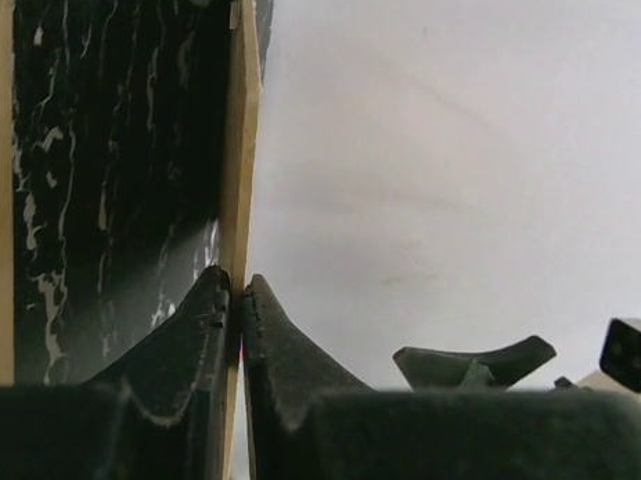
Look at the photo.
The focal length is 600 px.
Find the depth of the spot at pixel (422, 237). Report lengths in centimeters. 73.3 centimeters.
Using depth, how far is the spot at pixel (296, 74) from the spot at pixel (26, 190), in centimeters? 47.4 centimeters.
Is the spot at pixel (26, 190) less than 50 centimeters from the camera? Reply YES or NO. YES.
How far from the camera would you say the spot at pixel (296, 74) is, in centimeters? 68.2 centimeters.
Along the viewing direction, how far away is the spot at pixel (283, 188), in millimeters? 740 millimeters.
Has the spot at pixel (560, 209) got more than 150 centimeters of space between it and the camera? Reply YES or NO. NO.
